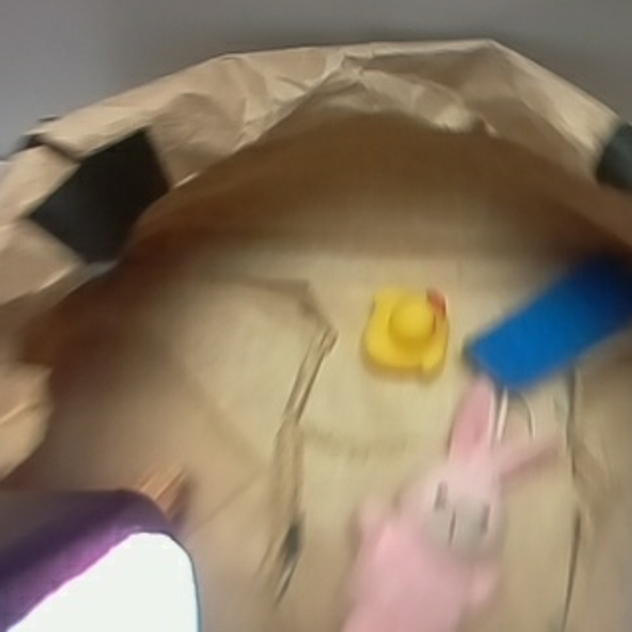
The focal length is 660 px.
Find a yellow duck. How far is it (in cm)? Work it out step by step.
Location: (405, 333)
Edge pixels: (365, 329), (446, 333)
Size in the image = sqrt((446 - 365)^2 + (333 - 329)^2) = 81 px
Physical size: about 3.0 cm
Distance from the camera = focal length * physical size / size in the image = 660 * 3.0 / 81 = 24.4 cm
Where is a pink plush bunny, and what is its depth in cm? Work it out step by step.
Location: (428, 567)
Edge pixels: (372, 501), (494, 586)
Size in the image = sqrt((494 - 372)^2 + (586 - 501)^2) = 149 px
Physical size: about 5.0 cm
Distance from the camera = focal length * physical size / size in the image = 660 * 5.0 / 149 = 22.1 cm
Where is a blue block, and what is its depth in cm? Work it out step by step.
Location: (599, 296)
Edge pixels: (542, 293), (583, 354)
Size in the image = sqrt((583 - 542)^2 + (354 - 293)^2) = 73 px
Physical size: about 2.7 cm
Distance from the camera = focal length * physical size / size in the image = 660 * 2.7 / 73 = 24.4 cm
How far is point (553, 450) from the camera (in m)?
0.24
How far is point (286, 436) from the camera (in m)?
0.24
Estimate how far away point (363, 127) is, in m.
0.21
